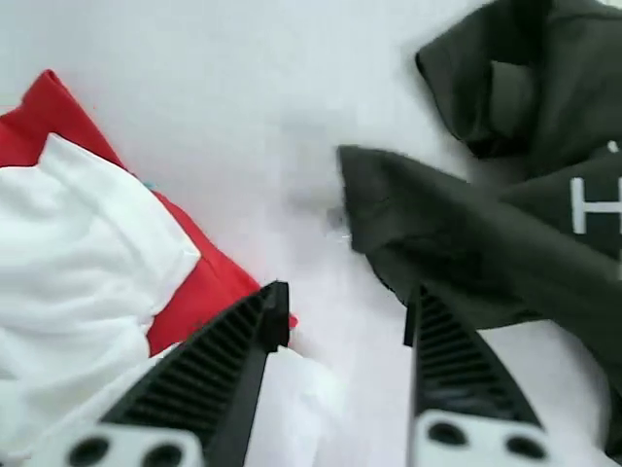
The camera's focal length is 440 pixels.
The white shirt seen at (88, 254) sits 16.0 cm from the camera.
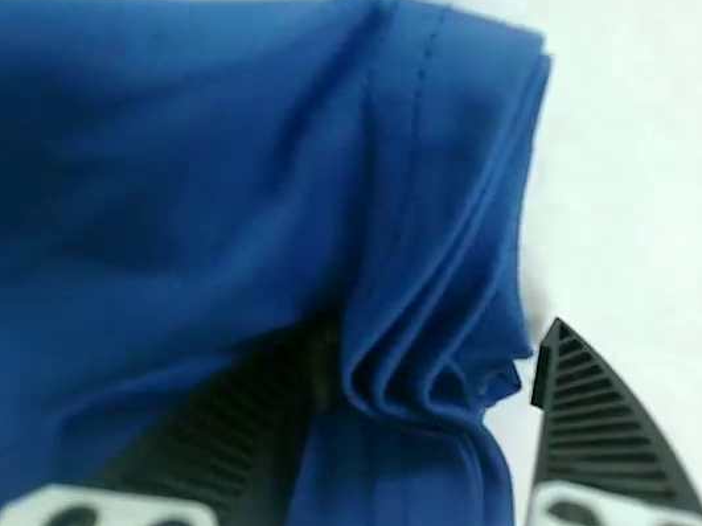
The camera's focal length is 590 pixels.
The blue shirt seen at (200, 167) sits 10.8 cm from the camera.
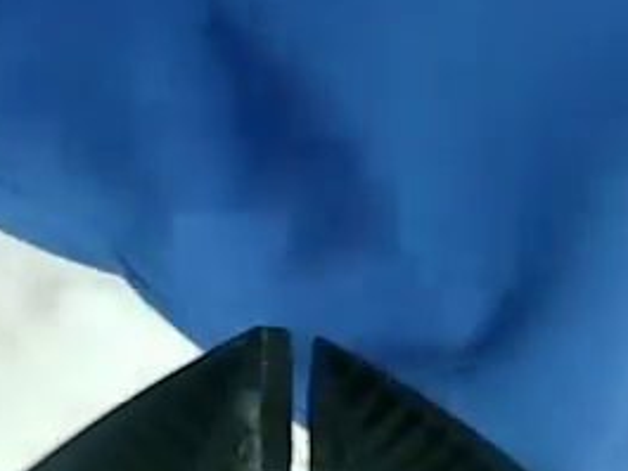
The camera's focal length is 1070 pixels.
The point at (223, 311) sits 14.9 cm from the camera.
